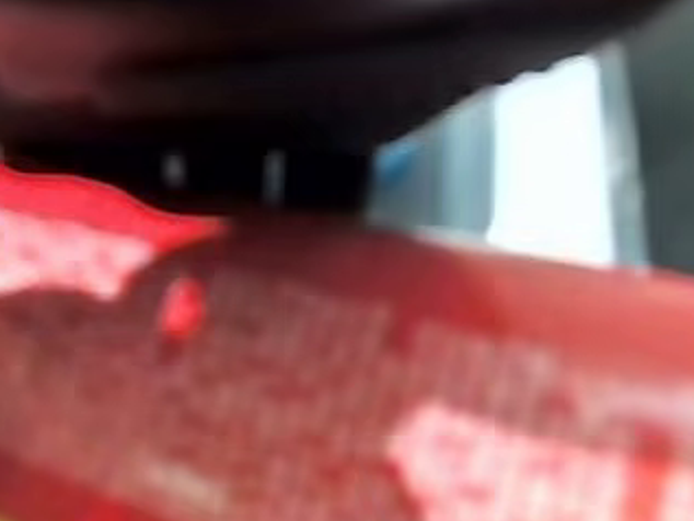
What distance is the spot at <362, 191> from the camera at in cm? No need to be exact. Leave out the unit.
11
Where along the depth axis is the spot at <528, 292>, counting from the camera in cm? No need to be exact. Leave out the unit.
9
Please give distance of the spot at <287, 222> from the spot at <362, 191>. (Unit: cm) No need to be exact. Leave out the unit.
2
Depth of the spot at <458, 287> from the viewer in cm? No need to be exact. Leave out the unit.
9
